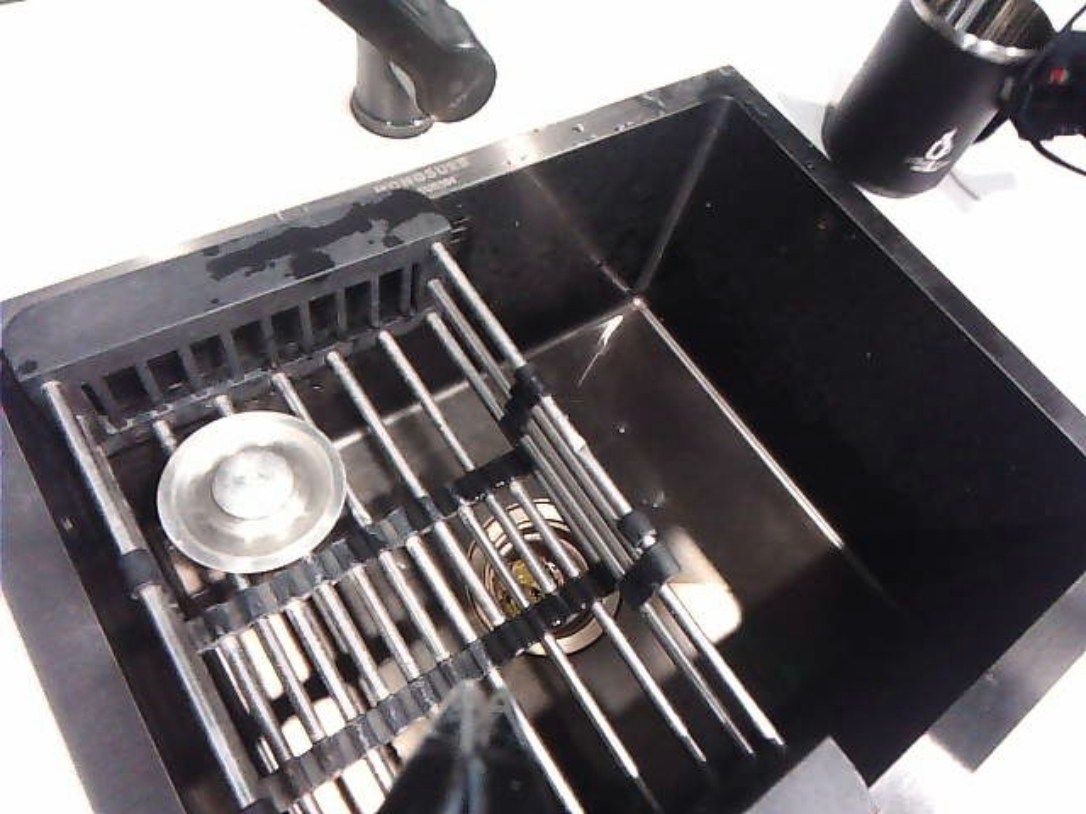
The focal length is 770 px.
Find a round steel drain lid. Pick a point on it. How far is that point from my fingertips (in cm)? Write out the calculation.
Where the fingertips would meet: at (482, 717), depth: about 9.5 cm
Round steel drain lid: at (255, 484), depth: about 37.8 cm
Ahead = object depth - fingertip depth = 37.8 - 9.5 = 28.3 cm
Right of the fingertips: about -13.9 cm
Down from the fingertips: about -0.1 cm
Straight-line distance = sqrt(ahead^2 + right^2 + down^2) = sqrt(28.3^2 + (-13.9)^2 + (-0.1)^2) = 31.5 cm
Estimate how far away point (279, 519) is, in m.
0.378
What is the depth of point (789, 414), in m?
0.591
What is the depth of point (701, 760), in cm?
37.0
